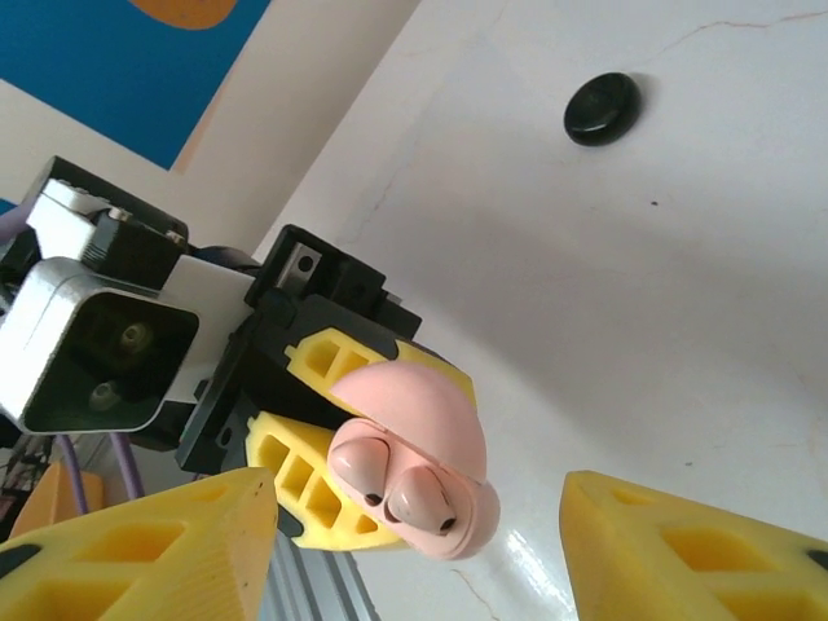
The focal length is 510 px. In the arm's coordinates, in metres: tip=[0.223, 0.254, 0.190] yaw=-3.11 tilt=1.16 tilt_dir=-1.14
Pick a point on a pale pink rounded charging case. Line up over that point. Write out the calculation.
Pale pink rounded charging case: pixel (409, 462)
Spot straight below the gripper: (707, 561)
Offset right in the picture ≈ -0.020 m
Offset up in the picture ≈ 0.013 m
Picture right, in the arm's axes = (cos(yaw), sin(yaw)) = (cos(-3.11), sin(-3.11)) = (-1.000, -0.032)
Picture up, in the arm's axes = (-sin(yaw), cos(yaw)) = (0.032, -1.000)
Move = offset right × picture right + offset up × picture up = -0.020 × (-1.000, -0.032) + 0.013 × (0.032, -1.000) = (0.020, -0.012) m
Goal = tip + move = (0.223, 0.254) + (0.020, -0.012) = (0.243, 0.242) m
Distance to move = √(0.020² + (-0.012)²) = 0.023 m
Already lined up (within 0.02 m)? 0.023 ≥ 0.02, so no
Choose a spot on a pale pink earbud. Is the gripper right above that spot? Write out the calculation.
Pale pink earbud: pixel (357, 459)
Spot straight below the gripper: (707, 561)
Offset right in the picture ≈ -0.030 m
Offset up in the picture ≈ 0.013 m
Picture right, in the arm's axes = (cos(yaw), sin(yaw)) = (cos(-3.11), sin(-3.11)) = (-1.000, -0.032)
Picture up, in the arm's axes = (-sin(yaw), cos(yaw)) = (0.032, -1.000)
Move = offset right × picture right + offset up × picture up = -0.030 × (-1.000, -0.032) + 0.013 × (0.032, -1.000) = (0.030, -0.012) m
Goal = tip + move = (0.223, 0.254) + (0.030, -0.012) = (0.253, 0.242) m
Distance to move = √(0.030² + (-0.012)²) = 0.032 m
Lined up (within 0.02 m)? 0.032 ≥ 0.02, so no
